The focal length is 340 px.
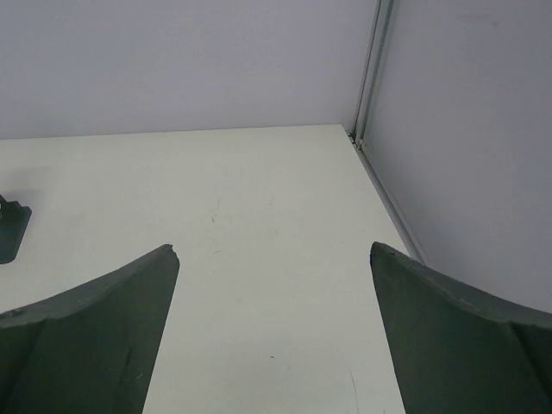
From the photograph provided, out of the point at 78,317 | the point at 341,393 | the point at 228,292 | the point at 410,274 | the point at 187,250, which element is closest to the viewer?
the point at 78,317

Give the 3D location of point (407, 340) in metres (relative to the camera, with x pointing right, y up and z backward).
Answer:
(0.042, -0.042, -0.109)

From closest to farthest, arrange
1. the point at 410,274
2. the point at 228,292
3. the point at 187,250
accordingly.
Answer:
the point at 410,274
the point at 228,292
the point at 187,250

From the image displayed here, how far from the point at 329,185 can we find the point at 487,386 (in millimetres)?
555

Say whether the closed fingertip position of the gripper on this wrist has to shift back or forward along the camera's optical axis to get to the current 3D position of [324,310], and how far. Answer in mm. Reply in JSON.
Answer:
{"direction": "forward", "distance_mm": 283}

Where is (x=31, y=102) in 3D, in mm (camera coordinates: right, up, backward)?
(-487, 217, -661)

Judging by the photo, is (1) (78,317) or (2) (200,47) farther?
(2) (200,47)

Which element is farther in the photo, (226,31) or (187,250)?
(226,31)

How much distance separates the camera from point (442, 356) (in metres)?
0.09

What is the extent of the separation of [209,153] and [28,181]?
0.33 meters

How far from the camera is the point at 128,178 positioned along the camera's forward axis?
615 mm

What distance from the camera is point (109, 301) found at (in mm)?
89

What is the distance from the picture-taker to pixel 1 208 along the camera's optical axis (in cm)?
52.6

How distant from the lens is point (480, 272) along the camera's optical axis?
0.43m

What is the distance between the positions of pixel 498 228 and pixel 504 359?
0.41 meters

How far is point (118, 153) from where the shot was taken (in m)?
0.67

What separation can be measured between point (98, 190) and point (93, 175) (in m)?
0.05

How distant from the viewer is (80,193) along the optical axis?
0.58 m

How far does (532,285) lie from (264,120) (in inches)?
22.39

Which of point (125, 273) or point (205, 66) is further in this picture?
point (205, 66)

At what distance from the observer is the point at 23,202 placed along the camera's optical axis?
1.843 ft

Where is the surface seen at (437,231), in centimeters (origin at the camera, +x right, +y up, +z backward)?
(25.0, -3.1, -52.1)

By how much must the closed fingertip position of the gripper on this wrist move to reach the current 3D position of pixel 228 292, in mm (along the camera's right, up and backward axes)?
(-62, -90, -297)

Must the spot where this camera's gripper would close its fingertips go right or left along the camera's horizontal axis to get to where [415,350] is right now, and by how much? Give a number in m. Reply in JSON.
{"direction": "right", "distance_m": 0.044}

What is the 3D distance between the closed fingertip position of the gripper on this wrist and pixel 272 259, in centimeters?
34.4

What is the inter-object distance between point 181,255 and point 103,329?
0.41m

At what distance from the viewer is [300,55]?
0.66m
